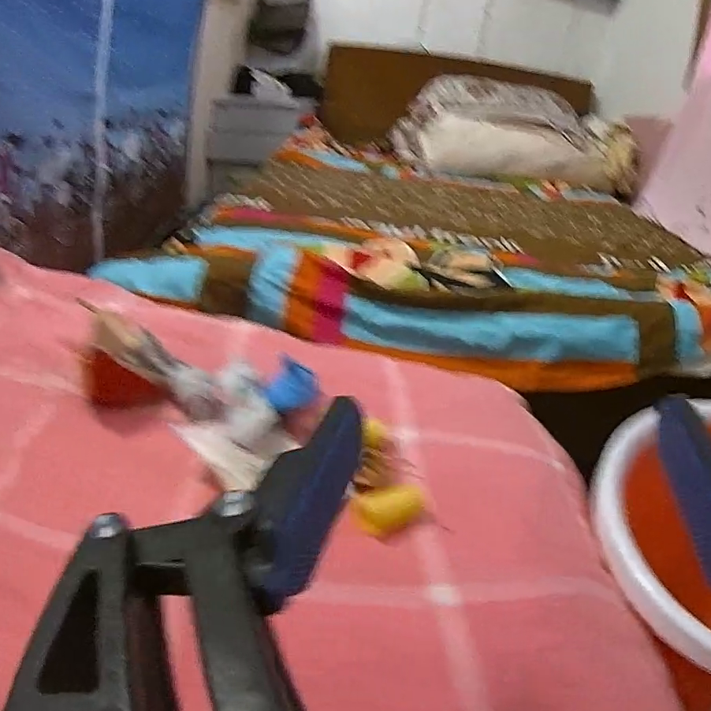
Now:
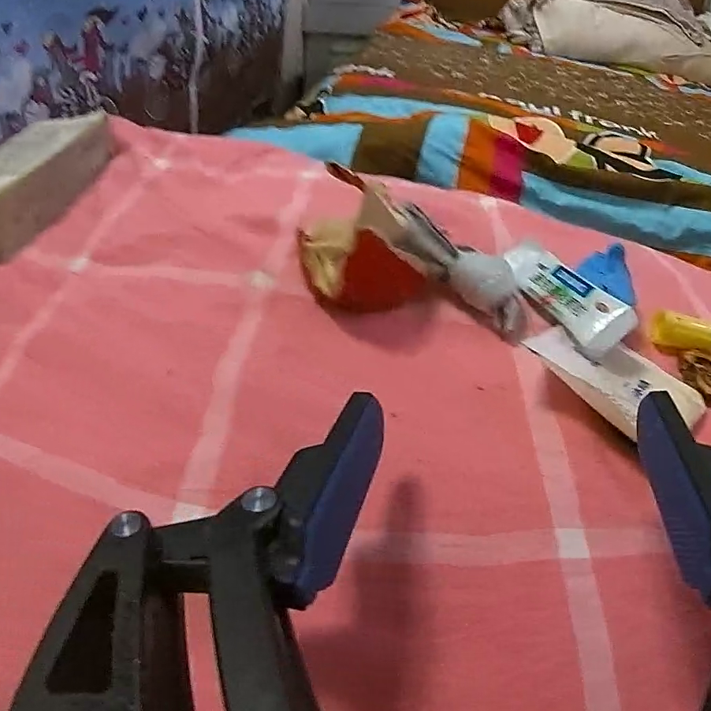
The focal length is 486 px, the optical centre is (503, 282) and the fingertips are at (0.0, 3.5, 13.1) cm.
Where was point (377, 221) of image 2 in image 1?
[106, 341]
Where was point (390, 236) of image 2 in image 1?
[116, 352]
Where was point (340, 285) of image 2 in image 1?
[92, 387]
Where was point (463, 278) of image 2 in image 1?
[175, 386]
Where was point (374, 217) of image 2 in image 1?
[103, 338]
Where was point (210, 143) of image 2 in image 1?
[57, 278]
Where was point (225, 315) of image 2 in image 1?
[31, 405]
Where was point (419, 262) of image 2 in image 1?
[146, 373]
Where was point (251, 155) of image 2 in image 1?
[80, 289]
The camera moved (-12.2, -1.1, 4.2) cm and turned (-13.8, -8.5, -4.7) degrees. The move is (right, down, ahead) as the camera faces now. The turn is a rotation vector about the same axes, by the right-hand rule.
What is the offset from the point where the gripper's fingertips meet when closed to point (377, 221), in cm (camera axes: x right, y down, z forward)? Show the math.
Match in image 1: (106, 341)
Lens distortion: too large to triangulate
Depth ≈ 16.2 cm
Right of the camera = (x - centre x) · depth / focal length = (377 - 503) · 16.2 / 486 = -4.2 cm
Down from the camera = (y - centre y) · depth / focal length = (221 - 282) · 16.2 / 486 = -2.0 cm
Offset = (right, down, depth) - fingertips = (-4.2, -2.0, 16.2) - (0.0, 3.5, 13.1) = (-4.2, -5.5, 3.1) cm
Between the fingers? no
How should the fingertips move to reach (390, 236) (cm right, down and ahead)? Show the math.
Match in image 1: (116, 352)
Lens distortion: too large to triangulate
Depth ≈ 16.6 cm
Right of the camera = (x - centre x) · depth / focal length = (390 - 503) · 16.6 / 486 = -3.9 cm
Down from the camera = (y - centre y) · depth / focal length = (236 - 282) · 16.6 / 486 = -1.6 cm
Offset = (right, down, depth) - fingertips = (-3.9, -1.6, 16.6) - (0.0, 3.5, 13.1) = (-3.9, -5.1, 3.5) cm
Between the fingers? no
